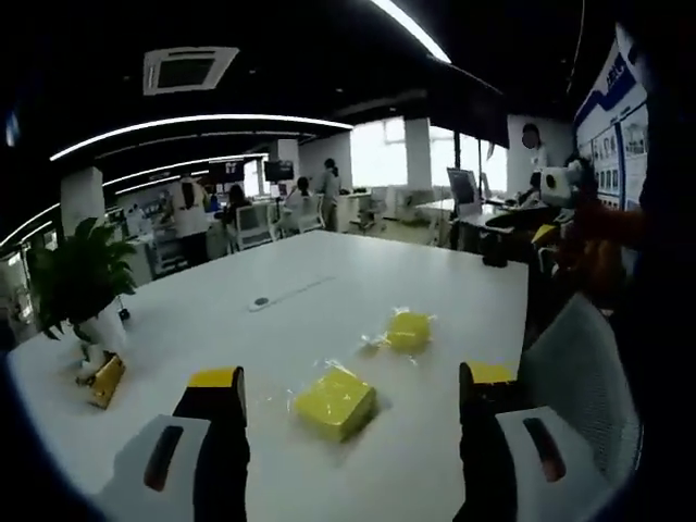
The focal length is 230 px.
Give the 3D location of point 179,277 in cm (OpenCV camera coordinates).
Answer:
(-72.5, 6.7, 76.8)

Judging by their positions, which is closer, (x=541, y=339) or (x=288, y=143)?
(x=541, y=339)

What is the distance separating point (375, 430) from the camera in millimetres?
238

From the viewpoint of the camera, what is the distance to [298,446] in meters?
0.214

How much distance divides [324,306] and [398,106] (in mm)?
4840

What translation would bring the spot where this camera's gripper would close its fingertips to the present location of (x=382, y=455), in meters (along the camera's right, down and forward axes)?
(0.038, 0.179, 0.076)

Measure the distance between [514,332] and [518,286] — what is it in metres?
0.248

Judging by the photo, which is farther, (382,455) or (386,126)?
(386,126)

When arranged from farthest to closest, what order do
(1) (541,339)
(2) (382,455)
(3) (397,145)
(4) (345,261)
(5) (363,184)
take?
(5) (363,184), (3) (397,145), (4) (345,261), (1) (541,339), (2) (382,455)

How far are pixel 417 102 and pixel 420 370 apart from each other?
15.900 ft

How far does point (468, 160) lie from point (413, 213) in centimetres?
171.1

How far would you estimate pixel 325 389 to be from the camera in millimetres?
267

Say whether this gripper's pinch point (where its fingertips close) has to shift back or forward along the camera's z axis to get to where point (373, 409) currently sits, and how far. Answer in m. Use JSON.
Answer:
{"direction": "forward", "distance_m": 0.147}

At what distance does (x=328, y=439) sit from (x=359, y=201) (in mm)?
4966

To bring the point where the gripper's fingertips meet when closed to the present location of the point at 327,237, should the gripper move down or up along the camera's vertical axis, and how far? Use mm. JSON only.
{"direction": "up", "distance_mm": 178}

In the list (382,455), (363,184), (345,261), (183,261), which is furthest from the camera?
(363,184)

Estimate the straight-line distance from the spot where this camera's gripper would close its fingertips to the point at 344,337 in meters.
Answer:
0.327

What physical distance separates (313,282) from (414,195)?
15.184 feet

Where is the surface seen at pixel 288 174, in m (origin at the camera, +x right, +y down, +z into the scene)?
(-1.092, -1.490, 3.634)

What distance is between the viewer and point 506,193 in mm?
3625

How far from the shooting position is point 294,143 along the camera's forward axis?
621.8cm

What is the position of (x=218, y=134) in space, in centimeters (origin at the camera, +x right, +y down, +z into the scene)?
(-330.7, -313.2, 431.0)

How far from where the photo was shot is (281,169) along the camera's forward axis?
350.7cm

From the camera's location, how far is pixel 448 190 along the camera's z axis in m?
4.339

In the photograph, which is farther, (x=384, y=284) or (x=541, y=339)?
(x=384, y=284)

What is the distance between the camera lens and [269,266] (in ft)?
2.738

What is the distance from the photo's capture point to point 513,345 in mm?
345
